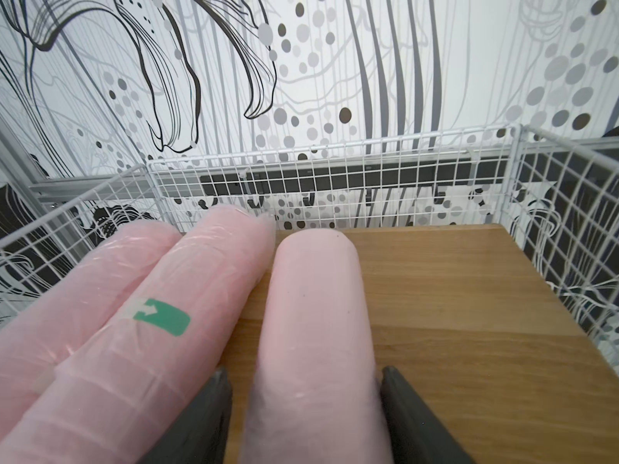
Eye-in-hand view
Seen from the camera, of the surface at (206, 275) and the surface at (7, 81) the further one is the surface at (7, 81).
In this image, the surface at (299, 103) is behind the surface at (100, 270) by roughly 17 cm.
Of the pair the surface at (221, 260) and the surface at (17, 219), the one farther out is the surface at (17, 219).
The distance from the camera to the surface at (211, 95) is 33 cm.
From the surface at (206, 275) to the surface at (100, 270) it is 7 cm.
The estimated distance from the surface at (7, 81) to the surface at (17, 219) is 21 cm.
